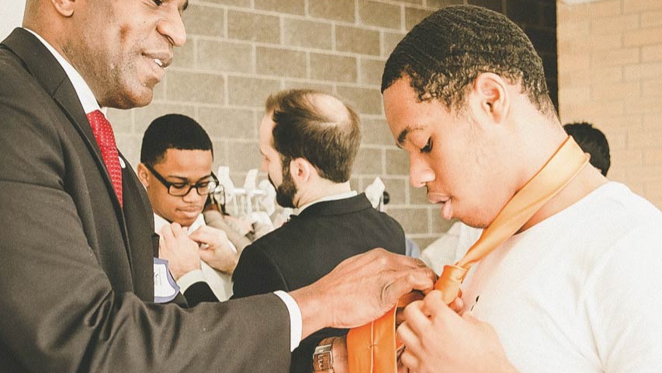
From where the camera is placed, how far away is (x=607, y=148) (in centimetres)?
340

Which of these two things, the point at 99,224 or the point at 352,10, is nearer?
the point at 99,224

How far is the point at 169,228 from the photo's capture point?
286 centimetres

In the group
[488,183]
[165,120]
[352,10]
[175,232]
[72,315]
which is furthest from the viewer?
[352,10]

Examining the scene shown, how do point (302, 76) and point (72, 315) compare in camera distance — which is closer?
point (72, 315)

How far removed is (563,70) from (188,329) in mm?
6081

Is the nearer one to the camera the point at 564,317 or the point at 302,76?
the point at 564,317

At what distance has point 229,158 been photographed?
224 inches

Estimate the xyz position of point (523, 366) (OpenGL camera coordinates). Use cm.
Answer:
(29, -27, -125)

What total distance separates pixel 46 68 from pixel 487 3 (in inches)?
261

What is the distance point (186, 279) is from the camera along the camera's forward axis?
2.85 metres

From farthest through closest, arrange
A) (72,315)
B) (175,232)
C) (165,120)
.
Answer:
(165,120)
(175,232)
(72,315)

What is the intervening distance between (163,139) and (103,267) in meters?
2.08

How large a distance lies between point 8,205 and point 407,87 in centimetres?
66

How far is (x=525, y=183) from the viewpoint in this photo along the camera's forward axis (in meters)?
1.34

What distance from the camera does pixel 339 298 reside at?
1.39m

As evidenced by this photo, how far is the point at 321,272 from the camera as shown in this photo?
95.9 inches

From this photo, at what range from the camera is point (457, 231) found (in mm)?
4814

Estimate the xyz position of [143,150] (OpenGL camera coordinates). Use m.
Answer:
(-0.80, 0.15, -3.47)

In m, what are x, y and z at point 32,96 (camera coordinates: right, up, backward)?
(-0.46, 0.14, -1.27)

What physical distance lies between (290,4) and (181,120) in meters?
2.92

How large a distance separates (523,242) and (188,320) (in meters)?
0.54

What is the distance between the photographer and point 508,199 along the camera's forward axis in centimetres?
138
